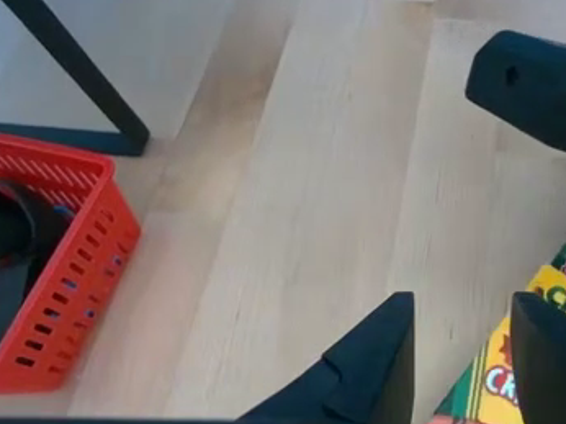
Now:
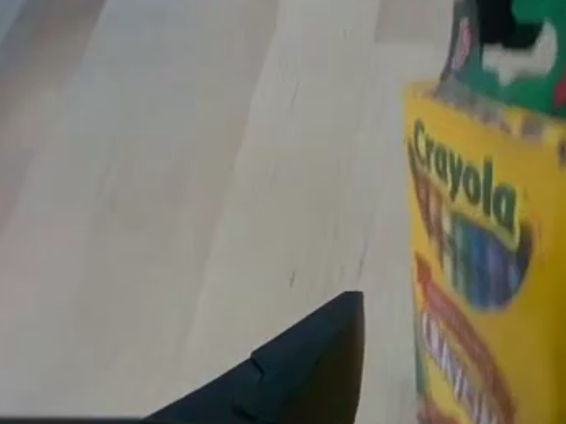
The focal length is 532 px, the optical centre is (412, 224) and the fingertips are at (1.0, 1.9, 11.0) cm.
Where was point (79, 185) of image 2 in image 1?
[269, 250]
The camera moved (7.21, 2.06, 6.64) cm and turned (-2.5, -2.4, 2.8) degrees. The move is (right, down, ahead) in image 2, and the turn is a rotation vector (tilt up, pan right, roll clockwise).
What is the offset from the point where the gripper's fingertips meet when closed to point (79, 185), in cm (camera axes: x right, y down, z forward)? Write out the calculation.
In image 1: (269, 250)
Lens distortion: small
Without the rotation = (269, 250) rotated by (2.5, 2.4, -2.8) degrees = (294, 233)
Shift in x = 294 − 79 = 215 px
Pixels from centre = 294 − 412 = -118 px
Depth = (focal length × move right − pixels from centre × move ahead) ÷ shift = (532 × 7.21 − (-118) × 6.64) ÷ 215 = (3835.72 − (-783.52)) ÷ 215 = 4619.24 ÷ 215 = 21.5 cm
Right of the camera = (x − centre x) × depth ÷ focal length = (79 − 412) × 21.5 ÷ 532 = -13.5 cm
Down from the camera = (y − centre y) × depth ÷ focal length = (185 − 224) × 21.5 ÷ 532 = -1.6 cm
From the fingertips = (right, down, depth) − fingertips = (-13.5, -1.6, 21.5) − (1.0, 1.9, 11.0) = (-14.5, -3.5, 10.5) cm
Between the fingers? no
